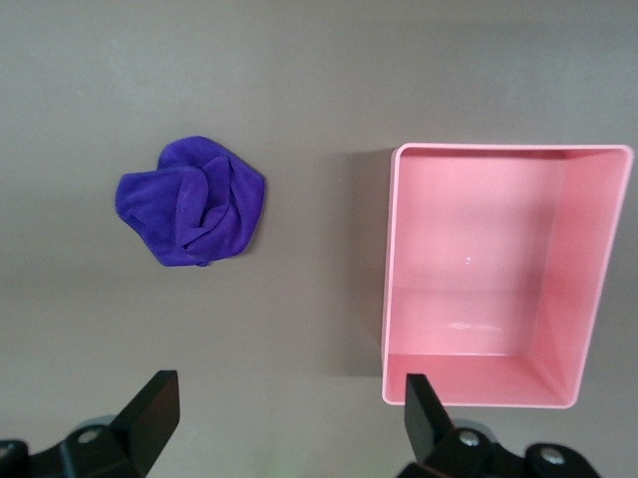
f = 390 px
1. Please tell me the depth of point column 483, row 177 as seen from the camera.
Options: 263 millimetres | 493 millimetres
493 millimetres
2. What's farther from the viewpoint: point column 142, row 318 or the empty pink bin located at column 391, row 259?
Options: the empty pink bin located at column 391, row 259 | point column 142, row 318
point column 142, row 318
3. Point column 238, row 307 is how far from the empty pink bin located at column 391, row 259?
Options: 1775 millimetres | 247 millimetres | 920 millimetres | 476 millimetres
247 millimetres
